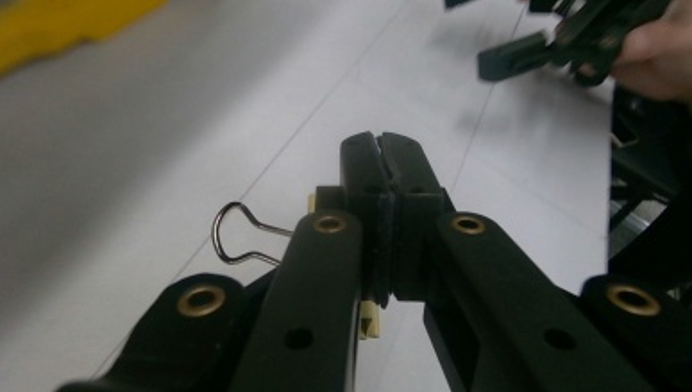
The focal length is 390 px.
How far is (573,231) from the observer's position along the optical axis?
0.244 m

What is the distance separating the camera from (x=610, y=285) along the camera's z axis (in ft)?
0.211

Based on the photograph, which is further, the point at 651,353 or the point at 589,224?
the point at 589,224

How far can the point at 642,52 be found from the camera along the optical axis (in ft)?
0.786

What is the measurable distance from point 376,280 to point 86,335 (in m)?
0.109

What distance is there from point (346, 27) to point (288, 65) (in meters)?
0.066

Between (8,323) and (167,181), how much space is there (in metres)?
0.073

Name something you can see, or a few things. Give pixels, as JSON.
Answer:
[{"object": "cream binder clip", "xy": [371, 317]}]

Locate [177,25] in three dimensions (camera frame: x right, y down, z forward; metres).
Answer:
(-0.096, -0.097, 0.222)

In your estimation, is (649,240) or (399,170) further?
(649,240)

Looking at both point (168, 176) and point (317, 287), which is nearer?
point (317, 287)

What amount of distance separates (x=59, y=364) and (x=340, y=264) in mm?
118

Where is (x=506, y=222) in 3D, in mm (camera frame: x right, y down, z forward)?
(96, 16, 229)

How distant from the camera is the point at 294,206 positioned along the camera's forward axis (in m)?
0.187

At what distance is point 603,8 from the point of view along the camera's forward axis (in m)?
0.226

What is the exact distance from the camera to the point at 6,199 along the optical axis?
14.8cm

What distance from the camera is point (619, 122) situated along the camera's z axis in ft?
2.475

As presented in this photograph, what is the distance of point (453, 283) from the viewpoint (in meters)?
0.072
